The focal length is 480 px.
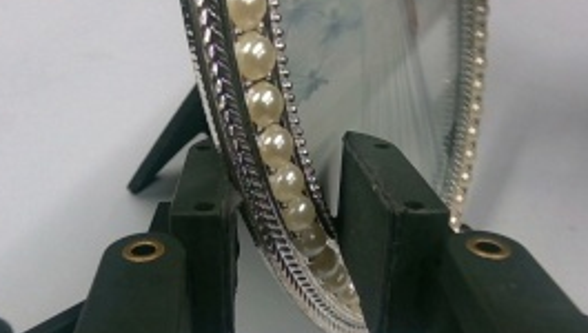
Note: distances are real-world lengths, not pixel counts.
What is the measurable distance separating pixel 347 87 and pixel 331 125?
0.035ft

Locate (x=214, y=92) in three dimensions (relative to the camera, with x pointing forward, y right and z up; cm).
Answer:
(8.5, -1.4, 1.3)

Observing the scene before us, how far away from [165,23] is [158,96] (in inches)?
2.70

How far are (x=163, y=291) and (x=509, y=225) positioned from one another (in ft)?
0.574

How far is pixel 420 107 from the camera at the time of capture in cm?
15.0

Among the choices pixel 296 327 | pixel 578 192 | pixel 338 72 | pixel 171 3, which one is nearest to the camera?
pixel 338 72

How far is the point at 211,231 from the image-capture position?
0.257 feet

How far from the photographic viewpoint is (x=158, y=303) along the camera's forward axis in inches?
2.46

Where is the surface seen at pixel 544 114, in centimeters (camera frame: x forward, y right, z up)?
(25.5, 12.7, 2.6)

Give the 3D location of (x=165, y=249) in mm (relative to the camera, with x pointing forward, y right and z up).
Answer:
(73, -20, -13)

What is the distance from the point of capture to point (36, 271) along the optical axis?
0.556 feet

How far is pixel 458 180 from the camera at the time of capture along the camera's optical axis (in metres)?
0.172

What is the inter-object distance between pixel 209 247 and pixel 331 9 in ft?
0.197

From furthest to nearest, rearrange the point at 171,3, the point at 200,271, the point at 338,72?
1. the point at 171,3
2. the point at 338,72
3. the point at 200,271

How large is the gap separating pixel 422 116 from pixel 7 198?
165mm

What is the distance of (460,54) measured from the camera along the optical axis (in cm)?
16.6

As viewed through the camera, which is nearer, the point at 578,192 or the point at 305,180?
the point at 305,180

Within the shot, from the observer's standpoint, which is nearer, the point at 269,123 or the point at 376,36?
the point at 269,123

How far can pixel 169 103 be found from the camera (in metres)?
0.240

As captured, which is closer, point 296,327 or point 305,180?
point 305,180

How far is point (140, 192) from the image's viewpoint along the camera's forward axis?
199 millimetres

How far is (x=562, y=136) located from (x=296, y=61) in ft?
0.636

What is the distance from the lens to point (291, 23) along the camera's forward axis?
9.9 centimetres
